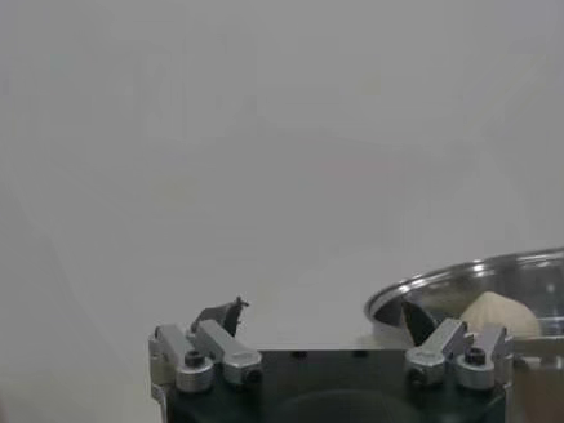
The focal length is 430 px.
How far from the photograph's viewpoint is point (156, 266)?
68.7 centimetres

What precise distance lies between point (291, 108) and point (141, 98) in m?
0.237

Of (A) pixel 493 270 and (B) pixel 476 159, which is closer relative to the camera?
(A) pixel 493 270

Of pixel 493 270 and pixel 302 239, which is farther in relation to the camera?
pixel 302 239

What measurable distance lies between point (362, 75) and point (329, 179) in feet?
0.584

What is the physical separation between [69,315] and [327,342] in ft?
1.364

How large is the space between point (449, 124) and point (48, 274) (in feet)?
2.267

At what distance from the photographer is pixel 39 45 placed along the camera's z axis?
0.672m

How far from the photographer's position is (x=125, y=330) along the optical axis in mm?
688

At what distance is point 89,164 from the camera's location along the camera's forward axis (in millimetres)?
680

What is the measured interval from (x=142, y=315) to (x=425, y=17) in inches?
26.28

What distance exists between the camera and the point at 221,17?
0.677m

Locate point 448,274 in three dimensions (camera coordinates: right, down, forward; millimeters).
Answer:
(177, 66, 441)

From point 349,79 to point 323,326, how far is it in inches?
15.99

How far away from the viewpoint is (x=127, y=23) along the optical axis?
0.674 m

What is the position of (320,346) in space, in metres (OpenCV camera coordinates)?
(0.064, 0.222, 0.696)

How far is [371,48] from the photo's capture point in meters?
0.684

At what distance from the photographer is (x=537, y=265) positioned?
42.6 centimetres

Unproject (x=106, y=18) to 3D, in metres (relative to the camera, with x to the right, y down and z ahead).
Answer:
(-0.275, -0.302, 0.673)

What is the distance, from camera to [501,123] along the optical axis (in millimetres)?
692

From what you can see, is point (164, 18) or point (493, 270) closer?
point (493, 270)
